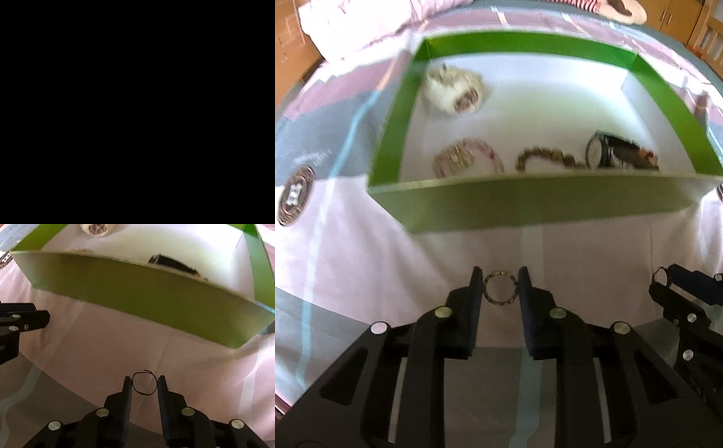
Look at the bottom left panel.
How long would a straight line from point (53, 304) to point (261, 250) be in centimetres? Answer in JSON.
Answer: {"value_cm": 25.3}
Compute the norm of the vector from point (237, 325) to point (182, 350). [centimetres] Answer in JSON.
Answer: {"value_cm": 5.7}
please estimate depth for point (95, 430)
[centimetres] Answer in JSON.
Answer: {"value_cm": 6.2}
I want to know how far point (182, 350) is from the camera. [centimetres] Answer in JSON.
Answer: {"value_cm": 15.1}
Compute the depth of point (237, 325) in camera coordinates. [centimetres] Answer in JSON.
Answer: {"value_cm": 11.6}
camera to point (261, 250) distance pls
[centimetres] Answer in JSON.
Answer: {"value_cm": 12.3}
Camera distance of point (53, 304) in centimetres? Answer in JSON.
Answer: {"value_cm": 18.2}
